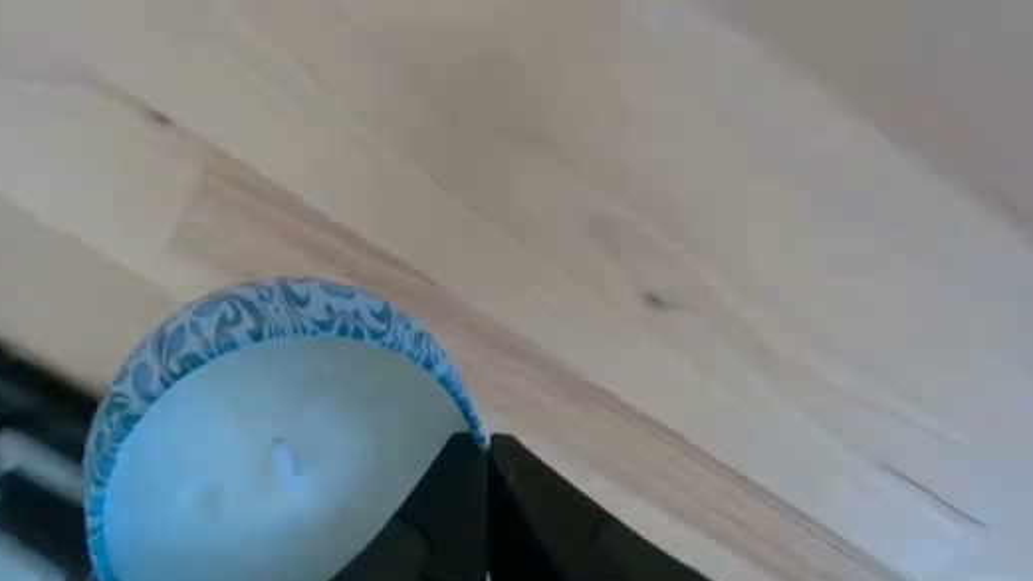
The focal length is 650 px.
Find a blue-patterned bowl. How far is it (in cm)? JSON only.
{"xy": [286, 405], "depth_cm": 10.2}
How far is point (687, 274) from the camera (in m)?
0.17
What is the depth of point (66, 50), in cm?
16.8
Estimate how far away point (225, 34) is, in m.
0.16
